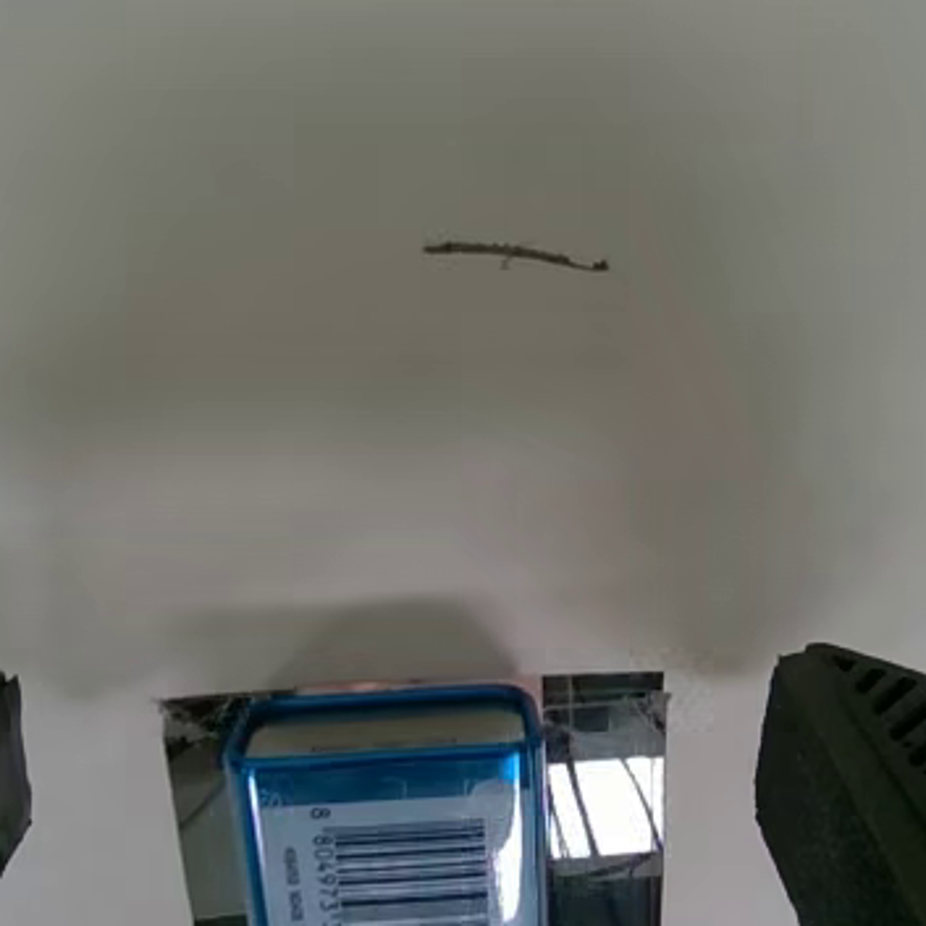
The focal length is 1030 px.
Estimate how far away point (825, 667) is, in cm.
11.2
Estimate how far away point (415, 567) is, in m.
0.136
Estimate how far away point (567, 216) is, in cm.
12.2
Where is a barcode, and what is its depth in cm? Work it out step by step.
Pixel: (413, 880)
Edge pixels: (341, 914), (488, 904)
Apparent size = √((488 - 341)² + (914 - 904)²) = 147 px
Real size ≈ 1.8 cm
Distance = focal length × real size / apparent size = 1030 × 1.8 / 147 = 12.6 cm
